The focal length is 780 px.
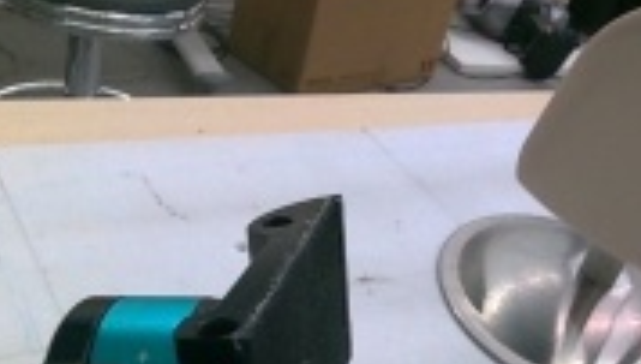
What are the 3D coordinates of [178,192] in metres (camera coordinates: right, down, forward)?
(-0.063, 0.006, 0.385)

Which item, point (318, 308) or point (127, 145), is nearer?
point (318, 308)

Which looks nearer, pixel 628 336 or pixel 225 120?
pixel 628 336

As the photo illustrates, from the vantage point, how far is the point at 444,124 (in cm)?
52.0

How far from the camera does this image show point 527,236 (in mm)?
404

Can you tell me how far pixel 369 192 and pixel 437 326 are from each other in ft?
0.341

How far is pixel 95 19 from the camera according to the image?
3.657ft

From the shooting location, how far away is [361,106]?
0.528 meters

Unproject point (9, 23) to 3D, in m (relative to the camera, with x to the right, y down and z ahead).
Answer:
(-0.687, -0.356, 1.974)

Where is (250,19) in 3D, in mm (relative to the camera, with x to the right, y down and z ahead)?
(-160, -395, 2017)

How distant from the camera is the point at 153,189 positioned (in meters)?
0.385

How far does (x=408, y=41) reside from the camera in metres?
2.078

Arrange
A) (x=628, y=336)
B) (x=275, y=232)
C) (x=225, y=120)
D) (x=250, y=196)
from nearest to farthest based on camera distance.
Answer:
(x=275, y=232), (x=628, y=336), (x=250, y=196), (x=225, y=120)

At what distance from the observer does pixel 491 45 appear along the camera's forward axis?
2526 millimetres

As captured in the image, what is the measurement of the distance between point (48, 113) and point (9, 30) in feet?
5.293

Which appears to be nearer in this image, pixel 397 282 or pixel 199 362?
pixel 199 362

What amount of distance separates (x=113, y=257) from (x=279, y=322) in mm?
273

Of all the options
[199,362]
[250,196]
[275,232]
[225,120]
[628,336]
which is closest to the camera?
[199,362]

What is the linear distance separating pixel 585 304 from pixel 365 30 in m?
1.658

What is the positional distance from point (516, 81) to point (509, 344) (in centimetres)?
219.6

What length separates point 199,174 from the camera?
0.403 metres

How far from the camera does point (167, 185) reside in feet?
1.277
